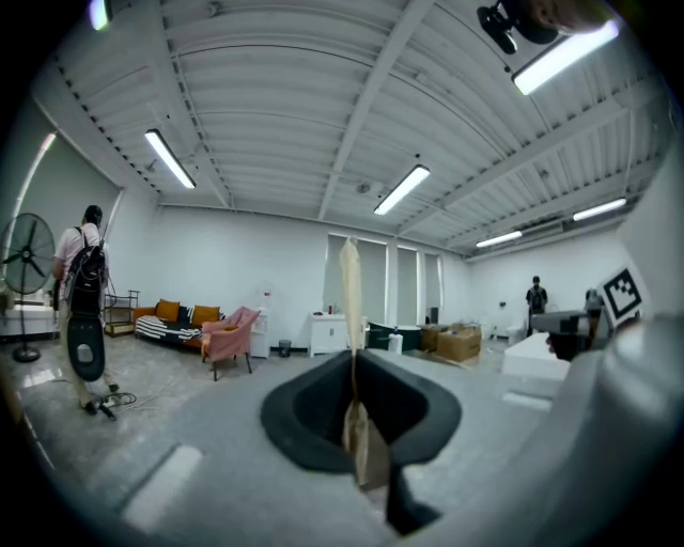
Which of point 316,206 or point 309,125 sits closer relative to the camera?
point 309,125

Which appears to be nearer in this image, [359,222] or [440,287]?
[359,222]

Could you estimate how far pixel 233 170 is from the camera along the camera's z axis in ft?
6.09

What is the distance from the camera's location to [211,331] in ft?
5.38

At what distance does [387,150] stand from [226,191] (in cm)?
269.0

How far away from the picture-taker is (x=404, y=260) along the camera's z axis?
3.98m

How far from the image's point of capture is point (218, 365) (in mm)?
1637

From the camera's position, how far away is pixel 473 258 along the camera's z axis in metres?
4.28

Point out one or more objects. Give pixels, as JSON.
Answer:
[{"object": "tube", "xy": [352, 310]}]

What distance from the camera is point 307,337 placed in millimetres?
2869

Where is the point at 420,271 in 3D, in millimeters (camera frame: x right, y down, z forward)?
(1862, 29, 4022)

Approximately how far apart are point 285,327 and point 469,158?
3.82 meters

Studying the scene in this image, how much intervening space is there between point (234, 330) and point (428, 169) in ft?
9.38

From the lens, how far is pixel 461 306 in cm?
429.6

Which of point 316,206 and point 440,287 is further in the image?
point 440,287

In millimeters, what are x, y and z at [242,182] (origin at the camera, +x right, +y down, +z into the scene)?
(-1741, -1444, 2150)

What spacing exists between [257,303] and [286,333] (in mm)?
787

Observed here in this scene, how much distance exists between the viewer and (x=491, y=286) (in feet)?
12.78
